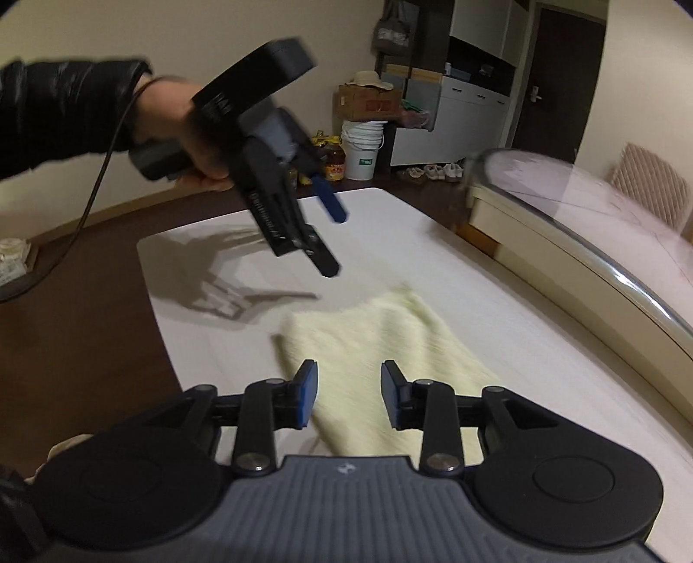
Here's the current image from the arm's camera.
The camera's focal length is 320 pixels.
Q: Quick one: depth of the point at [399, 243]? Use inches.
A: 17.0 inches
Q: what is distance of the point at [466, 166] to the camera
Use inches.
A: 18.5 inches
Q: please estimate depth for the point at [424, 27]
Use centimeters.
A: 190.1 centimeters
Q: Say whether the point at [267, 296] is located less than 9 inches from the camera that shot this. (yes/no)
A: no
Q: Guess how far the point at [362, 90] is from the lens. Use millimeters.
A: 1876 millimeters
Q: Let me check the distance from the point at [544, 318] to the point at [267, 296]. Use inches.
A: 12.8 inches
